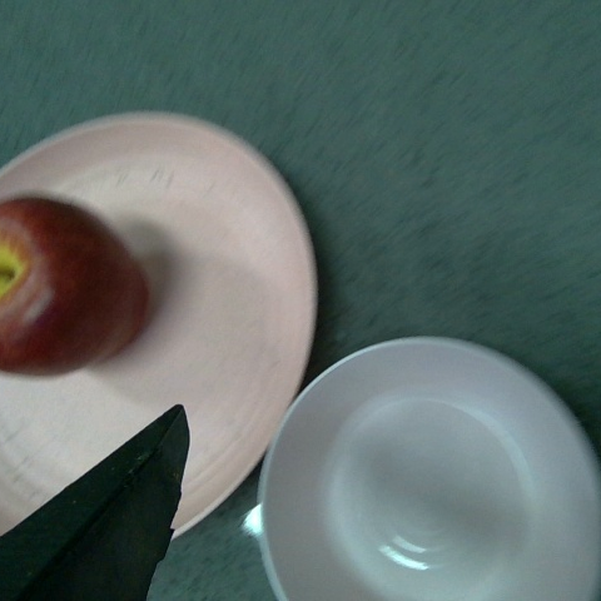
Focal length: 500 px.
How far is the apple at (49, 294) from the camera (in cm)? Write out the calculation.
True size ≈ 7.4 cm
Opposite edges: (49, 199), (49, 374)
Size in pixels = 374 - 199 = 175 px
Depth = focal length × true size / size in pixels = 500 × 7.4 / 175 = 21.1 cm
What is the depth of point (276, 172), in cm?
28.4
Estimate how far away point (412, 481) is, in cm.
22.1
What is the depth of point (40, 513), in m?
0.07
